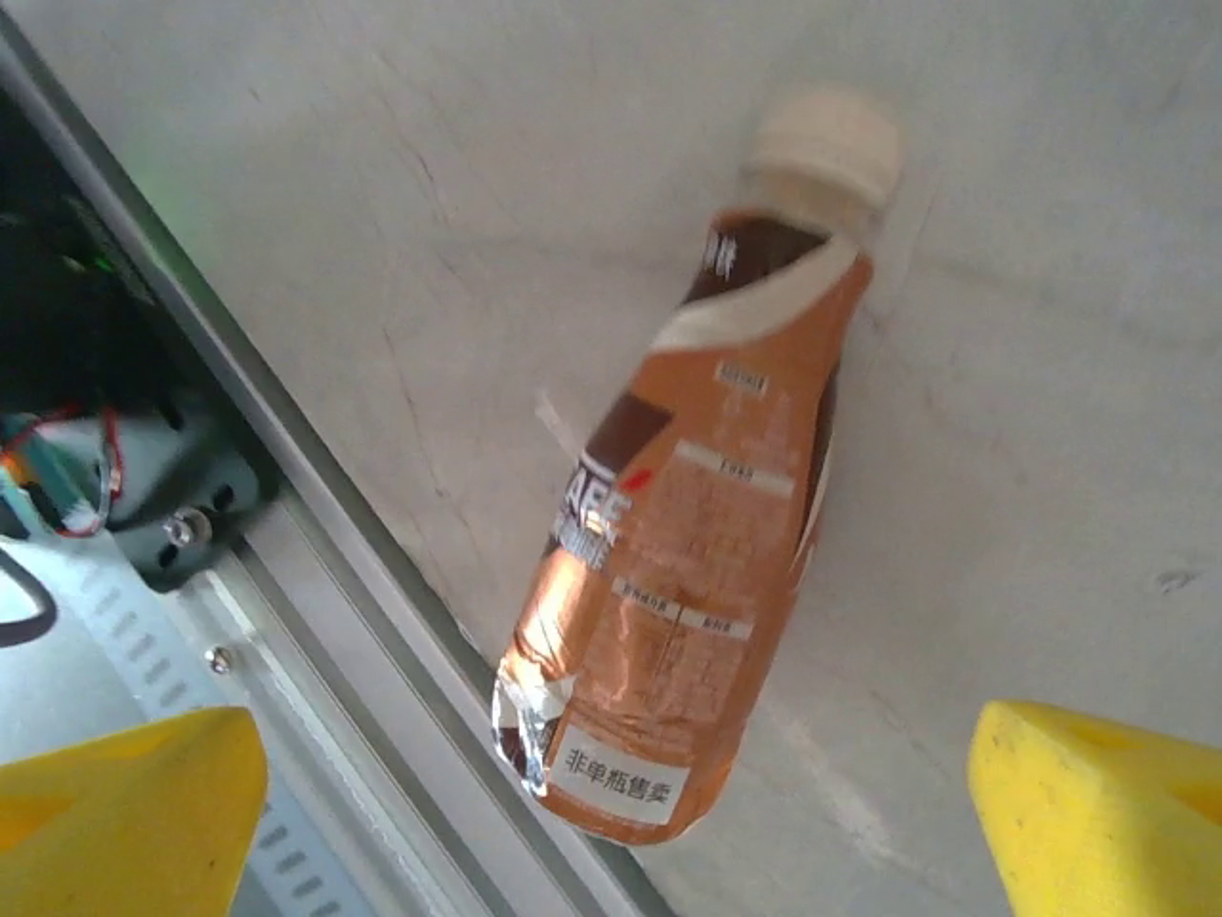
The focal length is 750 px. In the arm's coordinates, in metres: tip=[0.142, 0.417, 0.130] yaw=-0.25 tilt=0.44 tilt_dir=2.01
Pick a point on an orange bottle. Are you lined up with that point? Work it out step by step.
Orange bottle: at (663, 591)
Where the gripper would land: (699, 601)
Gap right in the picture ≈ -0.007 m
Gap up in the picture ≈ 0.001 m
Picture right, in the arm's axes = (cos(yaw), sin(yaw)) = (cos(-0.25), sin(-0.25)) = (0.969, -0.247)
Picture up, in the arm's axes = (-sin(yaw), cos(yaw)) = (0.247, 0.969)
Move = gap right * picture right + gap up * picture up = -0.007 * (0.969, -0.247) + 0.001 * (0.247, 0.969) = (-0.007, 0.003) m
Target = tip + move = (0.142, 0.417) + (-0.007, 0.003) = (0.135, 0.420) m
Distance to move = sqrt((-0.007)^2 + 0.003^2) = 0.008 m
Lined up (within 0.02 m)? 0.008 < 0.02, so yes
